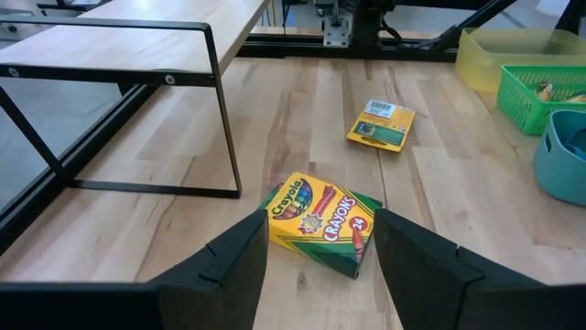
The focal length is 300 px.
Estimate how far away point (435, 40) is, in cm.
57.2
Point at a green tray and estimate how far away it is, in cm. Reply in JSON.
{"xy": [527, 110], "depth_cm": 39.2}
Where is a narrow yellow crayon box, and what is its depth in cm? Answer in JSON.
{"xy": [381, 127], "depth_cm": 39.7}
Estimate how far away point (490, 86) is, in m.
0.484
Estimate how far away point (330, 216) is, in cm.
27.2
